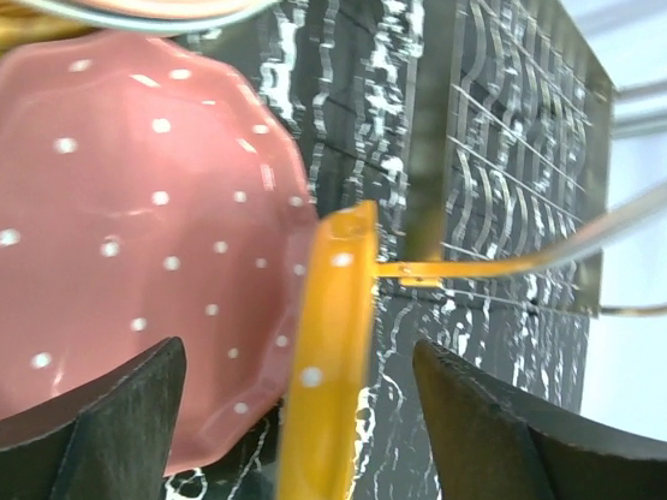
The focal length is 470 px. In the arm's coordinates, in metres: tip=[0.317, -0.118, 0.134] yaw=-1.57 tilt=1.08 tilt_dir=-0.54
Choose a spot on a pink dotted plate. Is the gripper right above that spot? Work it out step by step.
Pink dotted plate: pixel (115, 196)
Where the gripper would land: (157, 328)
Offset right in the picture ≈ -0.022 m
Offset up in the picture ≈ 0.059 m
Picture right, in the arm's axes = (cos(yaw), sin(yaw)) = (cos(-1.57), sin(-1.57)) = (0.001, -1.000)
Picture up, in the arm's axes = (-sin(yaw), cos(yaw)) = (1.000, 0.001)
Move = offset right × picture right + offset up × picture up = -0.022 × (0.001, -1.000) + 0.059 × (1.000, 0.001) = (0.059, 0.022) m
Goal = tip + move = (0.317, -0.118) + (0.059, 0.022) = (0.376, -0.096) m
Length of the move = √(0.059² + 0.022²) = 0.063 m
Lined up (within 0.02 m)? 0.063 ≥ 0.02, so no
